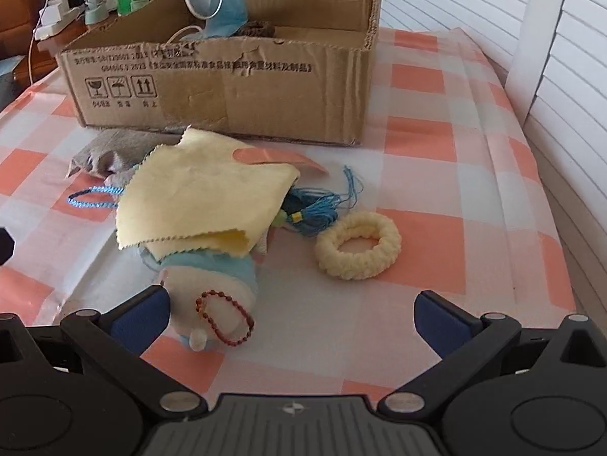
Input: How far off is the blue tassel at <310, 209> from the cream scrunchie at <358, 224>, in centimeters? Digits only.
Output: 3
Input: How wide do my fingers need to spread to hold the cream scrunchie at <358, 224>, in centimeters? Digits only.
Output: 5
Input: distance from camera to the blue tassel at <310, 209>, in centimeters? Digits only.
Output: 21
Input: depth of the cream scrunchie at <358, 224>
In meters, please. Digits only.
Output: 0.21
